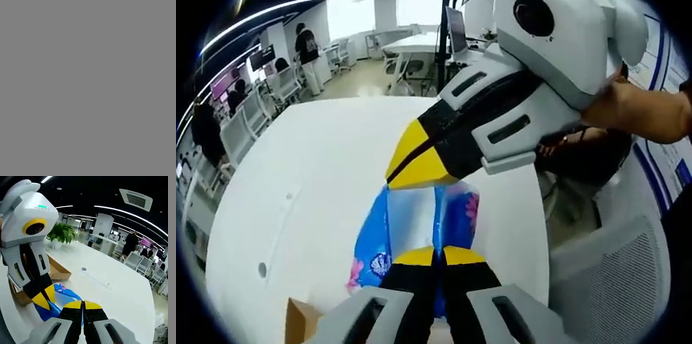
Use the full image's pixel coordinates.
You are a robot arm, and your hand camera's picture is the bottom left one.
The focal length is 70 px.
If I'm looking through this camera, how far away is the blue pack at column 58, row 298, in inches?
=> Somewhere near 4.9 inches.
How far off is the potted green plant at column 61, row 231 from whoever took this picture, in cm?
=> It's 67.2 centimetres away.
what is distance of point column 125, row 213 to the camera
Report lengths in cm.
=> 345.7 centimetres, roughly.
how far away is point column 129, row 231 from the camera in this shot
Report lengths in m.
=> 5.027 metres, roughly.
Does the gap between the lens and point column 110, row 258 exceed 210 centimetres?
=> No
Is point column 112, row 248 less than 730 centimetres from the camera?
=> Yes
